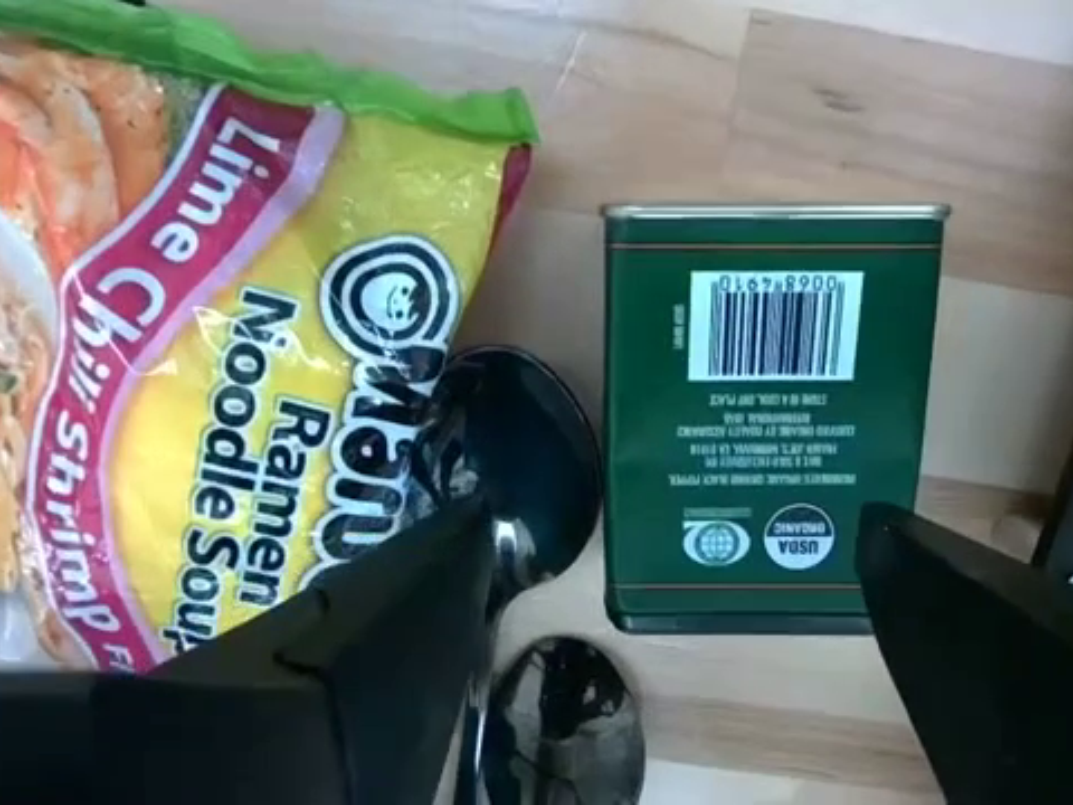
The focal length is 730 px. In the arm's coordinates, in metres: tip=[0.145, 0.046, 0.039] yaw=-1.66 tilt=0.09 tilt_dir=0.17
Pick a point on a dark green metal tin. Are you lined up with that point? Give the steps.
Dark green metal tin: at (774, 419)
Spot straight below the gripper: (671, 470)
Error right in the picture ≈ 0.018 m
Error up in the picture ≈ 0.011 m
Picture right, in the arm's axes = (cos(yaw), sin(yaw)) = (cos(-1.66), sin(-1.66)) = (-0.089, -0.996)
Picture up, in the arm's axes = (-sin(yaw), cos(yaw)) = (0.996, -0.089)
Move = error right · picture right + error up · picture up = 0.018 · (-0.089, -0.996) + 0.011 · (0.996, -0.089) = (0.009, -0.019) m
Goal = tip + move = (0.145, 0.046) + (0.009, -0.019) = (0.154, 0.027) m
Length of the move = √(0.009² + (-0.019)²) = 0.021 m
Lined up (within 0.02 m)? 0.021 ≥ 0.02, so no
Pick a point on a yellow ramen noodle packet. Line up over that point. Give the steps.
Yellow ramen noodle packet: at (166, 314)
Spot straight below the gripper: (671, 470)
Error right in the picture ≈ -0.083 m
Error up in the picture ≈ 0.030 m
Picture right, in the arm's axes = (cos(yaw), sin(yaw)) = (cos(-1.66), sin(-1.66)) = (-0.089, -0.996)
Picture up, in the arm's axes = (-sin(yaw), cos(yaw)) = (0.996, -0.089)
Move = error right · picture right + error up · picture up = -0.083 · (-0.089, -0.996) + 0.030 · (0.996, -0.089) = (0.037, 0.080) m
Goal = tip + move = (0.145, 0.046) + (0.037, 0.080) = (0.182, 0.126) m
Length of the move = √(0.037² + 0.080²) = 0.088 m
Lined up before moving (within 0.02 m)? 0.088 ≥ 0.02, so no
